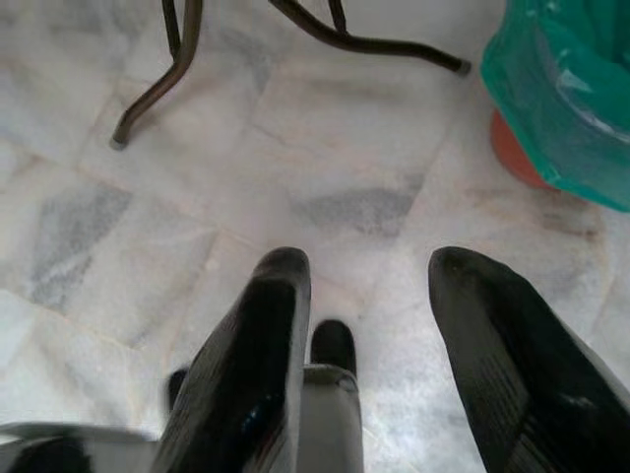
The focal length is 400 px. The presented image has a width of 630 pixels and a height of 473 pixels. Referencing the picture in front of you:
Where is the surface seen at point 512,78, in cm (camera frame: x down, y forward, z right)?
(-17.2, 43.0, 22.2)

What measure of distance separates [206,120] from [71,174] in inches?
11.15

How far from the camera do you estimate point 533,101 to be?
409 millimetres

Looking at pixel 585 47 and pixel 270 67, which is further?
pixel 270 67

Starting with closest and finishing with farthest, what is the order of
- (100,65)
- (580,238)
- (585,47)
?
(585,47) < (580,238) < (100,65)

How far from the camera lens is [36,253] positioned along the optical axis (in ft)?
2.375

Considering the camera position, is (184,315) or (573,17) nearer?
(573,17)

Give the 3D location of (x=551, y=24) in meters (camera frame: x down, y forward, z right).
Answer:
(-0.201, 0.372, 0.230)

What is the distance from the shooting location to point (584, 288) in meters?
0.599

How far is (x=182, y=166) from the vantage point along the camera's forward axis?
2.328 ft

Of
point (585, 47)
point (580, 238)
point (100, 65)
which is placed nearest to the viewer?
point (585, 47)

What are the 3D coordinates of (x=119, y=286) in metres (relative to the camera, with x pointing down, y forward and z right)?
(0.093, 0.691, -0.340)

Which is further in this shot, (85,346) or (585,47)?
(85,346)

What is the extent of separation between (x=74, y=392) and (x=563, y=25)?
0.860 meters

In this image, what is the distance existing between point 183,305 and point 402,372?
0.376 m

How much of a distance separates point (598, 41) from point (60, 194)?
0.859 m

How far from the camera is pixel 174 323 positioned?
0.666m

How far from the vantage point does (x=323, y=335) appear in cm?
61.9

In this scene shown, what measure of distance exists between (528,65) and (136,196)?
636 mm

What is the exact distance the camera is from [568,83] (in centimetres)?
36.7

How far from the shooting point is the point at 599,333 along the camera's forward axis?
0.587m

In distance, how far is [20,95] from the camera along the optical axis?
82.5cm

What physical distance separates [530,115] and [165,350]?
2.068ft
